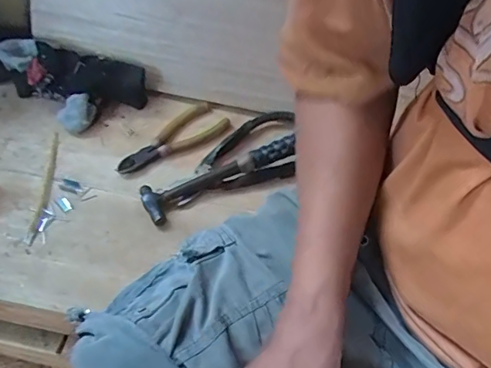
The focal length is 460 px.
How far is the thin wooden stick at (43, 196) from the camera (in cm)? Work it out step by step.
Opposite edges: (58, 133), (27, 245)
Real span ≈ 14.1 cm
Span in the image = √((58 − 27)² + (245 − 133)²) = 116 px
Depth = focal length × real span / span in the image = 460 × 14.1 / 116 = 55.9 cm
